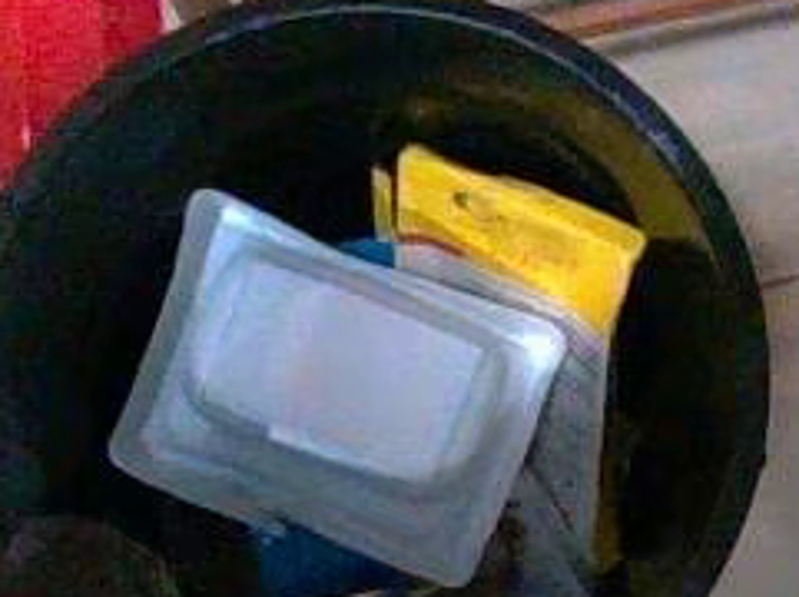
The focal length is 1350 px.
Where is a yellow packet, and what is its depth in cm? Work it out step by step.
Position in the image: (505, 240)
Opposite edges: (395, 175), (628, 286)
Span in the image = sqrt((628 - 395)^2 + (286 - 175)^2) = 258 px
Physical span ≈ 10.5 cm
Depth = focal length * physical span / span in the image = 1350 * 10.5 / 258 = 54.9 cm
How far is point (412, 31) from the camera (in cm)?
47.3
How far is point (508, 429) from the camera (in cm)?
53.5
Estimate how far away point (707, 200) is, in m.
0.470
